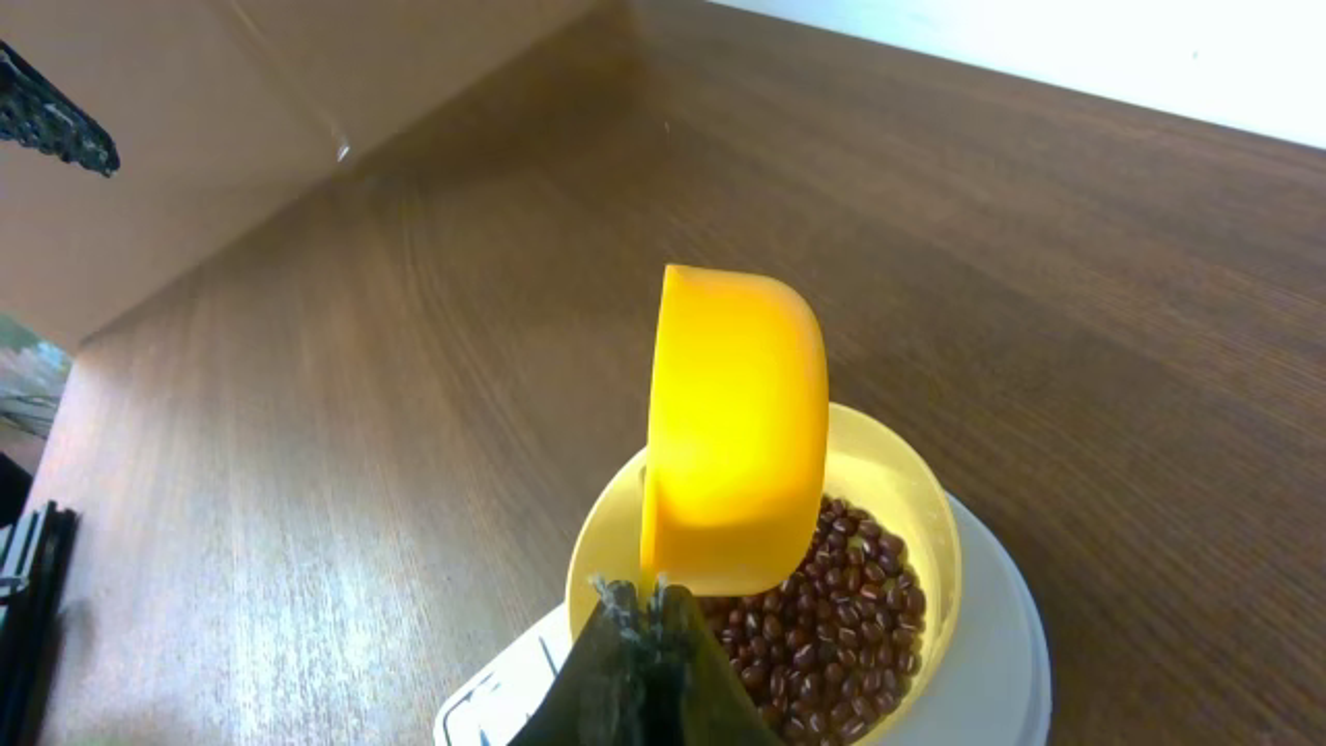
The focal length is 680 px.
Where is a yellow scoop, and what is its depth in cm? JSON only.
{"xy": [738, 396], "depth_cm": 11.2}
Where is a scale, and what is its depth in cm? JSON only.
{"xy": [983, 705], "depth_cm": 19.3}
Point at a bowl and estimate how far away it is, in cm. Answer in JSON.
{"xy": [877, 473], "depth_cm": 22.4}
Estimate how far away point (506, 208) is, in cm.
58.9
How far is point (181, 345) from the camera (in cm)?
66.7
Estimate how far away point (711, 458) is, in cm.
10.8
